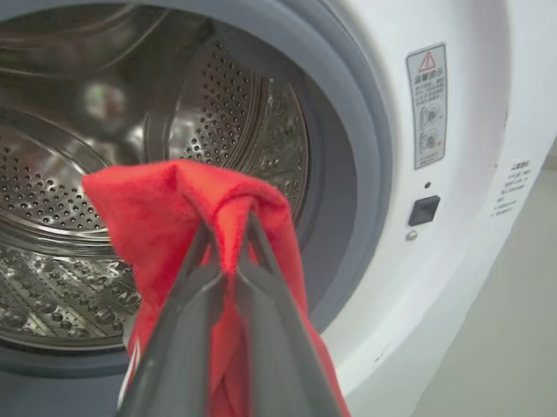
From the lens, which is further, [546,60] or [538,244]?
[538,244]

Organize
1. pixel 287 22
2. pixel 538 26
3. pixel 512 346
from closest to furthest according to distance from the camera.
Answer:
pixel 287 22, pixel 538 26, pixel 512 346

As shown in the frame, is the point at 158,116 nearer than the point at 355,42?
No

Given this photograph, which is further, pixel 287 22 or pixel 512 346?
pixel 512 346

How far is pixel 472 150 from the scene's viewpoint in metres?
0.258

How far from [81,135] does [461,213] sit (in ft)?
1.587

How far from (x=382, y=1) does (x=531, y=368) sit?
2.675 ft

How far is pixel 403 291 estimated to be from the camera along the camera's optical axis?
12.78 inches

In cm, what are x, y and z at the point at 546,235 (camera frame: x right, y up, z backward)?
(79.3, -7.9, -111.6)

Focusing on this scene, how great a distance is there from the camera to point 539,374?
2.336 feet

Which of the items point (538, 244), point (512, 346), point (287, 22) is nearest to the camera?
point (287, 22)

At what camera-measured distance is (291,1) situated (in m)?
0.152

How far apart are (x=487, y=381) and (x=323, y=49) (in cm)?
75.7

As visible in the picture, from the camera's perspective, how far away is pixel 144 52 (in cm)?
47.5

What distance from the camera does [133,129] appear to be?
0.517 meters

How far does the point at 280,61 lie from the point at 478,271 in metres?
0.262

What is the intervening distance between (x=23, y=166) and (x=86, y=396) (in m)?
0.357

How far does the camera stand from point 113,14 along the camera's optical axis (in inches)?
16.85

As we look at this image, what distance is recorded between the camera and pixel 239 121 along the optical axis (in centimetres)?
60.5

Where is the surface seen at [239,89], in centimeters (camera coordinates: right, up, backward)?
(-6.6, 20.0, -58.0)

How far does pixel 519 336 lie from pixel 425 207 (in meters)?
0.700

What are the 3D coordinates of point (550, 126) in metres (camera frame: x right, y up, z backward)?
(0.193, 0.059, -0.265)

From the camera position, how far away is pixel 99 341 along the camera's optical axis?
12.97 inches
